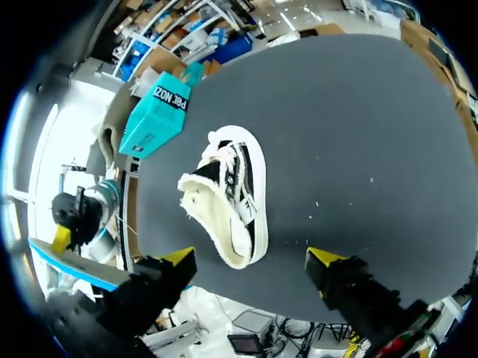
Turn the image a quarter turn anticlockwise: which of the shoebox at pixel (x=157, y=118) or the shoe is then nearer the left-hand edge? the shoebox
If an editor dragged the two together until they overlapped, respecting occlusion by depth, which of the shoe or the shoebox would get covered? the shoebox
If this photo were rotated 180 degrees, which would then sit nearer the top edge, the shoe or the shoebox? the shoe
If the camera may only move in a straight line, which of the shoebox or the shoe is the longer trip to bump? the shoebox
